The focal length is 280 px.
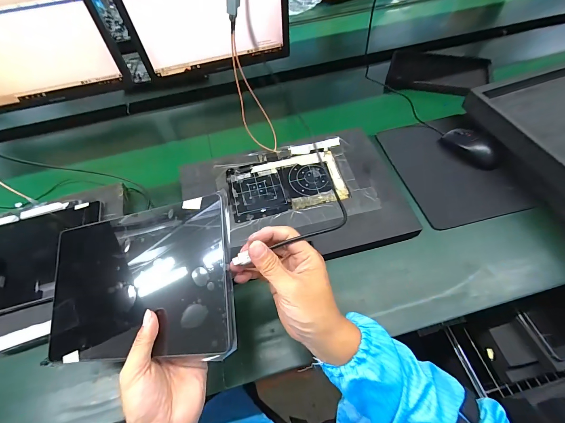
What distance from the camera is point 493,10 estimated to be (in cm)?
101.6

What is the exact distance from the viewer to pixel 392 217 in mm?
475

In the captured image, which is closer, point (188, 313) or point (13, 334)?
point (188, 313)

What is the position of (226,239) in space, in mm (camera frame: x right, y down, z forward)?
(-61, 31, 309)

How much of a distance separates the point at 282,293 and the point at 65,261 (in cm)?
30.7

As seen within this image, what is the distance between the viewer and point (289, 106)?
85.5cm

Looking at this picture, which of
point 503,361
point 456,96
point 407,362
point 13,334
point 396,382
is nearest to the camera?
point 396,382

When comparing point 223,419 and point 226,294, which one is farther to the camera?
point 223,419

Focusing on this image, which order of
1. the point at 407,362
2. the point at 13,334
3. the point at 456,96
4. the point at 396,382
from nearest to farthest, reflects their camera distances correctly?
the point at 396,382 → the point at 407,362 → the point at 13,334 → the point at 456,96

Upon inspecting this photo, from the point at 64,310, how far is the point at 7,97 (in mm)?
623

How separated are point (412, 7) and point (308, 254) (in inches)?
49.06

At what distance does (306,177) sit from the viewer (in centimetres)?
53.4

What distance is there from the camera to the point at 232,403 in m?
0.534

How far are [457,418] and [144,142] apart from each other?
960 millimetres

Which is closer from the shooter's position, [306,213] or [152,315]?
[152,315]

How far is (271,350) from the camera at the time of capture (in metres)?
0.407

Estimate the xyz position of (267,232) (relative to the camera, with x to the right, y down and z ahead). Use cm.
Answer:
(-1.6, 2.2, 29.8)

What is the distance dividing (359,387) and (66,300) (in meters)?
0.368

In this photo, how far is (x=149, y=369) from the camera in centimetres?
28.3

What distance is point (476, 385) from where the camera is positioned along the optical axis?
51.2 cm

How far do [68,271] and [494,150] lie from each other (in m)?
0.719

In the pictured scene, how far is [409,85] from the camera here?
70.8cm

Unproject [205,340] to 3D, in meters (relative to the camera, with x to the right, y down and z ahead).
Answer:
(-0.078, 0.131, 0.282)
